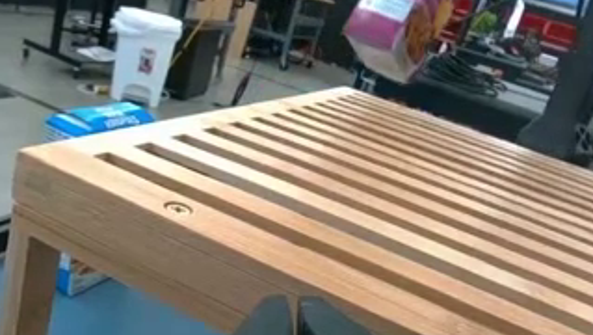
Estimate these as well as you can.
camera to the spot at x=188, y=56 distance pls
4699 mm

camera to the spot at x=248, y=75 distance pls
5461 mm

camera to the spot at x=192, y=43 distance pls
4736 mm

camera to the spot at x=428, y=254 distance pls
201 mm

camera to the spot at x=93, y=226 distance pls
178 mm

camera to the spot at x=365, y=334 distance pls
87 mm

